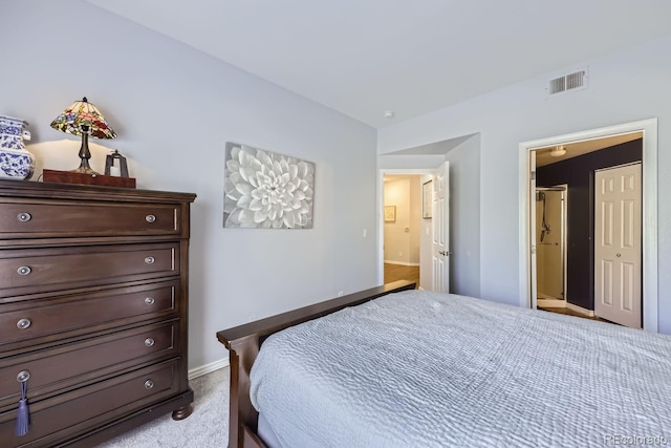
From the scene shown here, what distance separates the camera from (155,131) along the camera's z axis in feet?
6.75

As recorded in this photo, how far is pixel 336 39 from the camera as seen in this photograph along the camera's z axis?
2.11m

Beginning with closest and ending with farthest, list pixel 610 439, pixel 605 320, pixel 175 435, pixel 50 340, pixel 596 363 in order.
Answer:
pixel 610 439 → pixel 596 363 → pixel 50 340 → pixel 175 435 → pixel 605 320

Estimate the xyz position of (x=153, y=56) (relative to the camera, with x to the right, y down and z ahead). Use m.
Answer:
(-1.33, -1.22, 2.05)

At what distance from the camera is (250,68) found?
8.29 feet

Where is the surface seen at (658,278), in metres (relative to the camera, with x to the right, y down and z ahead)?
(2.41, 0.41, 2.09)

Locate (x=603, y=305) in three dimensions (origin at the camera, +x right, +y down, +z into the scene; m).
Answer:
(3.39, 1.04, 3.57)

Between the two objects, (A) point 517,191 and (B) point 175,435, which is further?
(A) point 517,191

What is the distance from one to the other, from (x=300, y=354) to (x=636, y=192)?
13.6ft

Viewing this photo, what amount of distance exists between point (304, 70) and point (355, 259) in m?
2.25

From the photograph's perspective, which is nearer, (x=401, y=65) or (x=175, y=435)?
(x=175, y=435)

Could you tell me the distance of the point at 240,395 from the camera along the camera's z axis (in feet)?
3.94

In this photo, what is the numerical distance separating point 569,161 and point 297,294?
14.7ft

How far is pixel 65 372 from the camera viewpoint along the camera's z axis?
1.35 meters

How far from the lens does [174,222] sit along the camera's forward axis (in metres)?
1.68

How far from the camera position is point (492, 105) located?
2.93 meters

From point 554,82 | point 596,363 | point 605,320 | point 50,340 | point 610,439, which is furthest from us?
point 605,320

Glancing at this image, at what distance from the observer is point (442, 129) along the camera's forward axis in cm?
331

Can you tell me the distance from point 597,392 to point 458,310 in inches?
32.4

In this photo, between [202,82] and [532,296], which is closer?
[202,82]

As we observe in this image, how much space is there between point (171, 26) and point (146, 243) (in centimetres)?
158

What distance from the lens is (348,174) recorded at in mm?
3598

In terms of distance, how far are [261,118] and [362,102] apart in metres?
1.17
